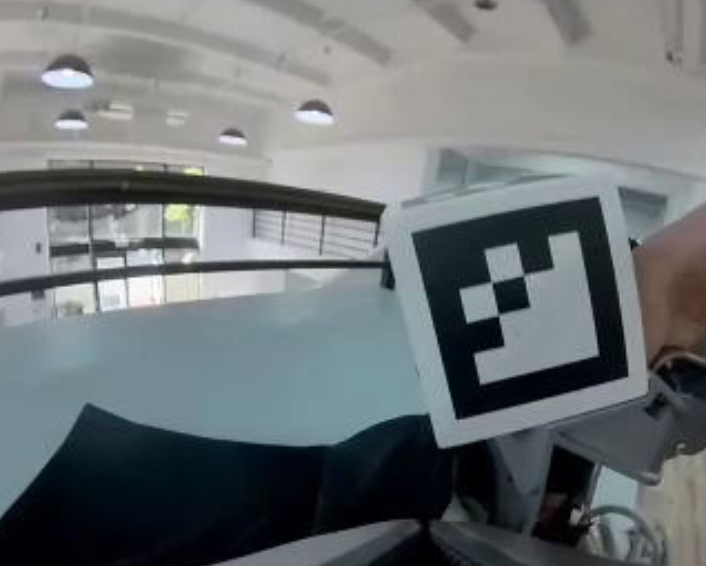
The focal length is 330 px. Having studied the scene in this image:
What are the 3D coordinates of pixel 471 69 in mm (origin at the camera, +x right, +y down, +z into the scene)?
(1560, -3161, 4456)

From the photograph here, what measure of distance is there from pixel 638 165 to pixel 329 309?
162.11 inches

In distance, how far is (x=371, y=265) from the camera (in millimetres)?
1400

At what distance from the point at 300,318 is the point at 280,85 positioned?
7.00 m

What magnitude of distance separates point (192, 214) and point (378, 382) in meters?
8.52

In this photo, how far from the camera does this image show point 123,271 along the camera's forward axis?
2.743 ft

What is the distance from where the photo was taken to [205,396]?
38.3 centimetres

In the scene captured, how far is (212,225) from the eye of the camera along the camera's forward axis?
801.1cm

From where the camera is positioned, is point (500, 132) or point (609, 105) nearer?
point (609, 105)

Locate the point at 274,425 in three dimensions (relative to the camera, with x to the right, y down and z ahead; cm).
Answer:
(-8.9, 14.8, 34.1)

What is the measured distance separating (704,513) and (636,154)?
3.70 metres

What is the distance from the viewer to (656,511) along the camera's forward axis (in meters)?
0.94

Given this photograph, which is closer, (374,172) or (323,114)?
(323,114)

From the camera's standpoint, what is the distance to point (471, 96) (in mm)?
4476

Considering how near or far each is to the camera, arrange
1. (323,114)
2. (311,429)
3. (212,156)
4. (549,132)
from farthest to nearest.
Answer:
(212,156)
(323,114)
(549,132)
(311,429)

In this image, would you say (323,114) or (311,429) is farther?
(323,114)

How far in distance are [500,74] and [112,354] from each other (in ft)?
17.34

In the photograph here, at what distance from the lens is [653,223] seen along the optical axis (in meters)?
3.92

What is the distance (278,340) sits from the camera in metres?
0.58

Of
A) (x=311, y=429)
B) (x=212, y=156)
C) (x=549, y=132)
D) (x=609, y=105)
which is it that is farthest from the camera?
(x=212, y=156)

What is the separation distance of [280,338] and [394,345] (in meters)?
0.21

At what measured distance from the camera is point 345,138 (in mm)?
6318

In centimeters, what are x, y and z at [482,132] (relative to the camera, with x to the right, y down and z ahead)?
(170.0, -215.6, 438.9)
